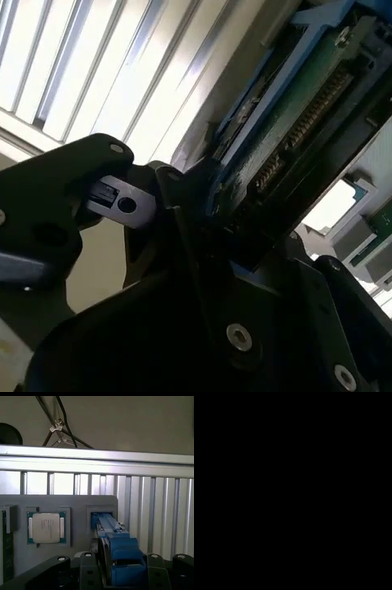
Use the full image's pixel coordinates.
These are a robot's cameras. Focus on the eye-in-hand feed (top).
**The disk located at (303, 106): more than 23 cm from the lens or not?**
no

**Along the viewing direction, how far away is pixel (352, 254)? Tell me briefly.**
The range from the camera to pixel (352, 254) is 24.7 cm.

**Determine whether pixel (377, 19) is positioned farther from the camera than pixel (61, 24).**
no

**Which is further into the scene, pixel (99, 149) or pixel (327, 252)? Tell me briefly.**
Ranking pixel (99, 149) and pixel (327, 252) by depth, the farther comes out as pixel (327, 252).

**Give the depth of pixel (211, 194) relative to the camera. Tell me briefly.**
The z-distance from the camera to pixel (211, 194) is 12.6 cm.

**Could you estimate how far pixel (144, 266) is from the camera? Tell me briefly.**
The range from the camera to pixel (144, 266) is 9.7 cm.

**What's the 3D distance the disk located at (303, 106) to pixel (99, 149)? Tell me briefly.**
The real-world distance between the disk located at (303, 106) and pixel (99, 149) is approximately 6.6 cm.

